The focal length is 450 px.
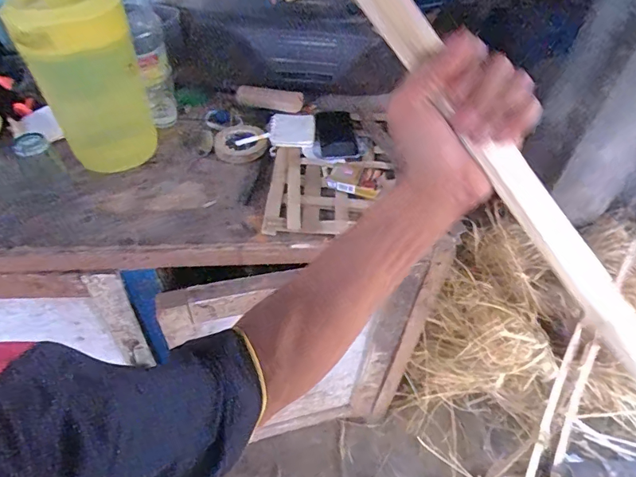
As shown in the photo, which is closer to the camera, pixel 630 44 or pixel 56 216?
pixel 56 216

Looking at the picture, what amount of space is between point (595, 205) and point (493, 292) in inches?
15.54

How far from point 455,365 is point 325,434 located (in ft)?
1.330

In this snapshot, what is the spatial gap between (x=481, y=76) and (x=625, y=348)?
21.8 centimetres

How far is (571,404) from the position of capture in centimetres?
121.8

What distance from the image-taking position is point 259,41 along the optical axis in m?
0.853

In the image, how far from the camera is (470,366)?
46.77 inches

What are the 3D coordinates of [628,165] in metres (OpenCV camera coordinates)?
(0.830, -0.196, 1.200)

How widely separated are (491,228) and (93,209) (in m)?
1.053

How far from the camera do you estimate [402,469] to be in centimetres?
119.8

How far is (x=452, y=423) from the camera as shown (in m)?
1.260

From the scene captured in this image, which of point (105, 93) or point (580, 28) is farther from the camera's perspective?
point (580, 28)

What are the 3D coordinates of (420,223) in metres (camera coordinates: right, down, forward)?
(0.067, -0.010, 0.290)

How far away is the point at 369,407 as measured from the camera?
3.785ft

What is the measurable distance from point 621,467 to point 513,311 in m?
0.474

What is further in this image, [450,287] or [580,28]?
[450,287]

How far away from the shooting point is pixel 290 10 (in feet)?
2.720

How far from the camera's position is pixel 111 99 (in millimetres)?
767

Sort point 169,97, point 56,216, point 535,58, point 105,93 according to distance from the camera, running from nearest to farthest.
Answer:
1. point 56,216
2. point 105,93
3. point 169,97
4. point 535,58

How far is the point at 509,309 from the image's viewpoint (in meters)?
1.199

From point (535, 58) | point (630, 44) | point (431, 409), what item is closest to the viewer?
point (630, 44)

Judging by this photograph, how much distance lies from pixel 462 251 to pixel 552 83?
0.518 meters

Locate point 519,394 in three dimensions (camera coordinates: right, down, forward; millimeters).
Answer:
(564, 437, 1257)
